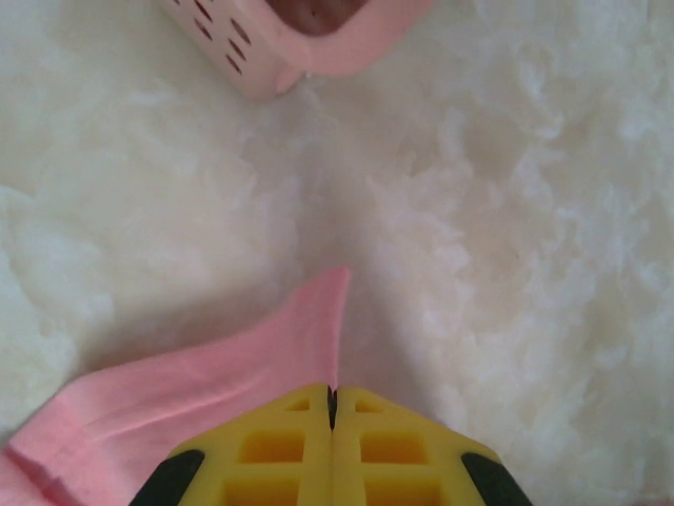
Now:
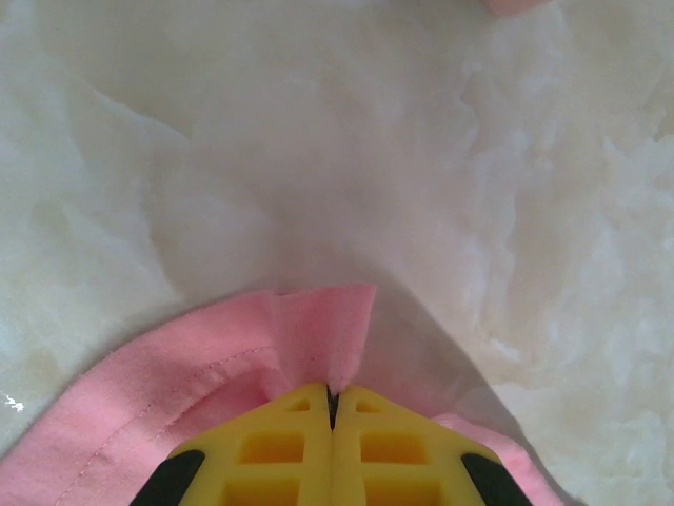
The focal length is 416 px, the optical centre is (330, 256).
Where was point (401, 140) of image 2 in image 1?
[196, 189]
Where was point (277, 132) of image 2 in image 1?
[99, 190]
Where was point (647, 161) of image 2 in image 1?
[408, 190]
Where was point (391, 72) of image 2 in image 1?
[182, 143]
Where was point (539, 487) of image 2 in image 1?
hidden
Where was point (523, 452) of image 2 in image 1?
hidden
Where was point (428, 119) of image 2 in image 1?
[215, 173]
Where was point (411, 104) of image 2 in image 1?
[201, 164]
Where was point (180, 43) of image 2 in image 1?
[22, 137]
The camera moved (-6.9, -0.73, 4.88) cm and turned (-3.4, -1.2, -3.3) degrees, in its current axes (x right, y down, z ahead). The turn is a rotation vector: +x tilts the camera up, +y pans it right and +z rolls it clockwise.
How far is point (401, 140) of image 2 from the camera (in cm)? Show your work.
Match in image 1: (196, 189)
Lens distortion: small
Without the rotation = (196, 189) rotated by (3.4, 1.2, 3.3) degrees = (209, 156)
Parallax in x = 209 - 401 = -192 px
Pixels from centre = 209 - 330 = -121 px
Depth = (focal length * move right - pixels from centre * move ahead) / parallax = (416 * (-6.9) - (-121) * 4.88) / (-192) = (-2870.4 - (-590.48)) / (-192) = -2279.92 / (-192) = 11.9 cm
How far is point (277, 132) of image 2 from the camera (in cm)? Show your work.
Match in image 1: (99, 190)
Lens distortion: small
Without the rotation = (99, 190) rotated by (3.4, 1.2, 3.3) degrees = (112, 152)
Parallax in x = 112 - 277 = -165 px
Pixels from centre = 112 - 330 = -218 px
Depth = (focal length * move right - pixels from centre * move ahead) / parallax = (416 * (-6.9) - (-218) * 4.88) / (-165) = (-2870.4 - (-1063.84)) / (-165) = -1806.56 / (-165) = 10.9 cm
